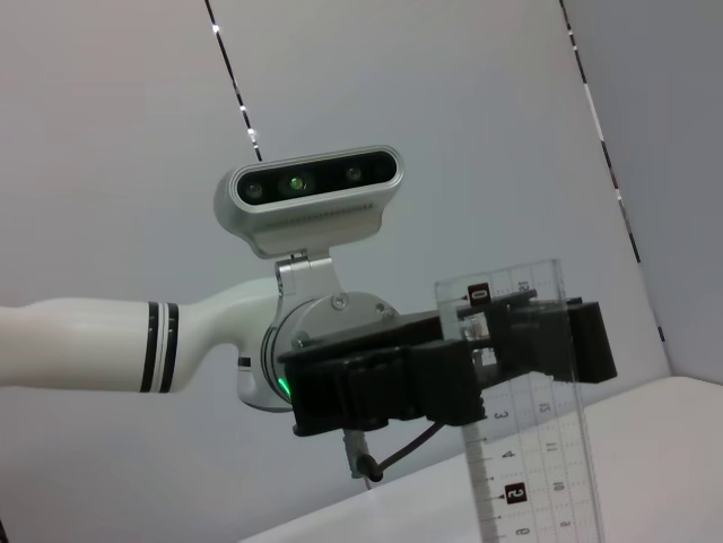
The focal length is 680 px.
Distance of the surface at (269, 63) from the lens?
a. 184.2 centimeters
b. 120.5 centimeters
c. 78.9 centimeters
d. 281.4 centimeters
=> c
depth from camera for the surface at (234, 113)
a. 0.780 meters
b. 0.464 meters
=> a
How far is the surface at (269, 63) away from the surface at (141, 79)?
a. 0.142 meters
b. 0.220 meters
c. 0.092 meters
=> a
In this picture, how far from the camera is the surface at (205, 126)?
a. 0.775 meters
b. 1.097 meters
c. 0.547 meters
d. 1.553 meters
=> a
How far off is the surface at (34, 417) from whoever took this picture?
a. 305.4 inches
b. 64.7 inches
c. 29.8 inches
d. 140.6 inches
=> c
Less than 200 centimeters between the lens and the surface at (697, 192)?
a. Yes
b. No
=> a
